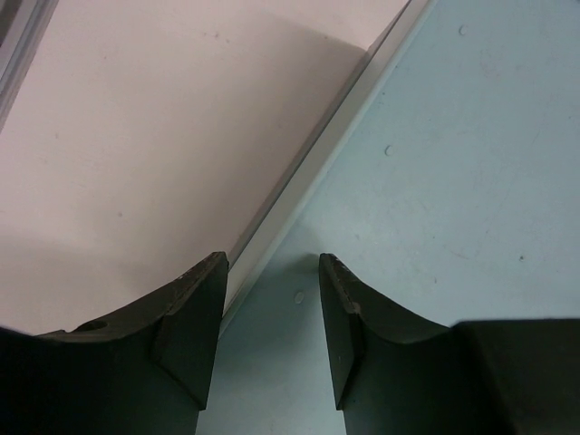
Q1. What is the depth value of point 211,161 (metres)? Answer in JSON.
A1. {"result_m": 0.305}

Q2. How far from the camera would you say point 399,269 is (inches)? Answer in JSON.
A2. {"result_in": 6.5}

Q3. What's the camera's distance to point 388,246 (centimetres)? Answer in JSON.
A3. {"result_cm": 16.3}

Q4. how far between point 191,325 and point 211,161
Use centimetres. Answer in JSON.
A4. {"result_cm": 22.8}

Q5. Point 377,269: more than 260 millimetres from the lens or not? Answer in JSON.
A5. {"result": false}

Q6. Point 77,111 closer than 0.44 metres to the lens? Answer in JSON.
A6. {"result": true}

